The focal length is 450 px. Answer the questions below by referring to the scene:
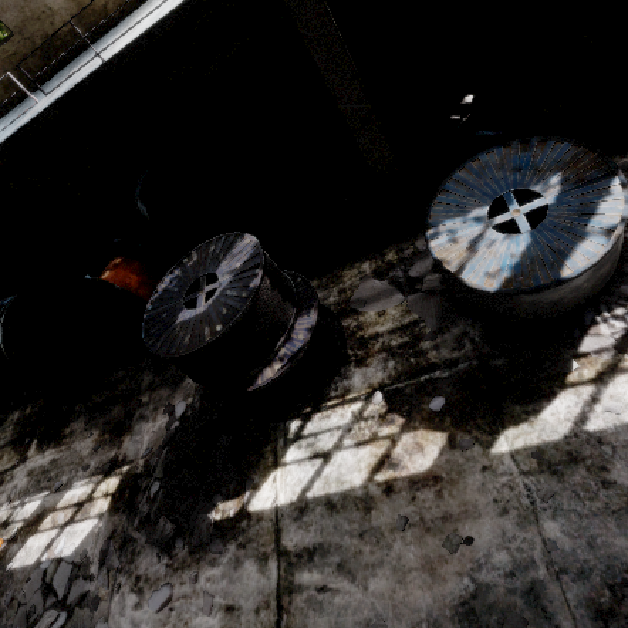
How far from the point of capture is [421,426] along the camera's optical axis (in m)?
5.50

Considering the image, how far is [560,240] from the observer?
16.1ft

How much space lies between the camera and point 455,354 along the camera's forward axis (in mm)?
5823

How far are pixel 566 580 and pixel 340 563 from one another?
86.0 inches

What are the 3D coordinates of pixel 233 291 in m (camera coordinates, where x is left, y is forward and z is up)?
(1.04, 5.81, 0.28)

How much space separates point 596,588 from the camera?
13.0ft

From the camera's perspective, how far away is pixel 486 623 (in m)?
4.17

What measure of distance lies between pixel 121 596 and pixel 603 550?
5871 millimetres

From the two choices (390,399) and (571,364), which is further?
(390,399)

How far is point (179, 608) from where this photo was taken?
5.66 meters

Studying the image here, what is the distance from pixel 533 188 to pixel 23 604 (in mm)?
9407

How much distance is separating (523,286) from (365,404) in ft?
7.92

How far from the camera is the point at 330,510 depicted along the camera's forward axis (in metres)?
5.44

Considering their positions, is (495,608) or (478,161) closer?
(495,608)

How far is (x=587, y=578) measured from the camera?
4.02 meters

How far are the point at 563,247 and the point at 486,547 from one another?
3.12 m

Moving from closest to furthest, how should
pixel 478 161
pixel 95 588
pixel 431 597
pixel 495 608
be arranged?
1. pixel 495 608
2. pixel 431 597
3. pixel 478 161
4. pixel 95 588

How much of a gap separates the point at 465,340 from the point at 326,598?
11.2 feet

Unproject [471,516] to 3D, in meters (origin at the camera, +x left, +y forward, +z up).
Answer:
(-1.59, 4.71, -2.06)

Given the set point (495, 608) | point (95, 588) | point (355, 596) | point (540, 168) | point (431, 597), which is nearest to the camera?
point (495, 608)

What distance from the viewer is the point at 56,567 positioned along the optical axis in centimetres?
705

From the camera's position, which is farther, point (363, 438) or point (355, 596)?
point (363, 438)

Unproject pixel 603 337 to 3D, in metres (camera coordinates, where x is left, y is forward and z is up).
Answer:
(-3.13, 5.09, -0.25)
